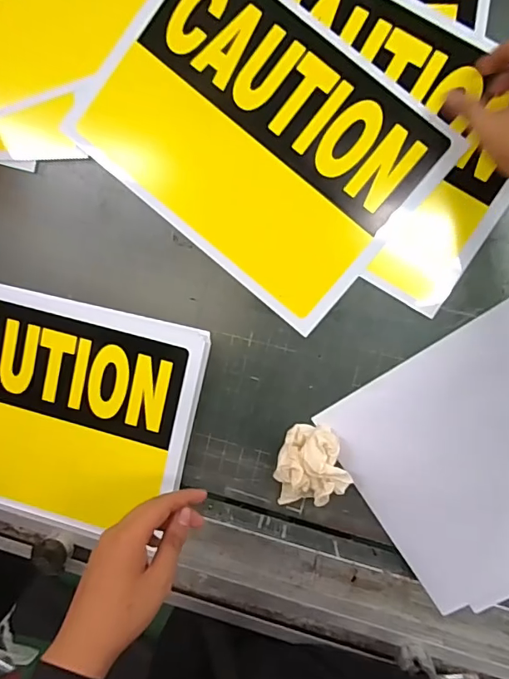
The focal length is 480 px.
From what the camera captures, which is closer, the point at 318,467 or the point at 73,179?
the point at 318,467

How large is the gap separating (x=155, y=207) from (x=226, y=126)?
113 mm

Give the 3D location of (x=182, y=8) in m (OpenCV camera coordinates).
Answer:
(-0.075, -0.346, 0.504)

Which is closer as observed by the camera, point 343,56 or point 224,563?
point 343,56

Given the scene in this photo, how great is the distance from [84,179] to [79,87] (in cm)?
9.8

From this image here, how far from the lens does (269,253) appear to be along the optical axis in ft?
1.701

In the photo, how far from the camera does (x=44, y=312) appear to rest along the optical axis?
54.3 centimetres

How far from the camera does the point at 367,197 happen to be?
0.496m

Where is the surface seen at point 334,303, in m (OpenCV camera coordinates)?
(0.085, -0.038, 0.510)

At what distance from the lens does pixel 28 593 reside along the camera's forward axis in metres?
0.748

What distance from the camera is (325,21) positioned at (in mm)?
489

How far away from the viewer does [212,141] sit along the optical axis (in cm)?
51.1

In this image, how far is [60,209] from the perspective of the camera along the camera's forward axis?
0.543 m

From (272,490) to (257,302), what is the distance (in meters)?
0.216

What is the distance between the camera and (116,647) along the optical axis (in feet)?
1.197

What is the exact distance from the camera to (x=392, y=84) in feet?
1.590

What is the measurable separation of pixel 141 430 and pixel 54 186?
11.54 inches

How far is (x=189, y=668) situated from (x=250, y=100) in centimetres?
59.3

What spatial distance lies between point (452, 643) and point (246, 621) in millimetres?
223

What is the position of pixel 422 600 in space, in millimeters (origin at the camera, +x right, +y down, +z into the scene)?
(188, 293, 532)
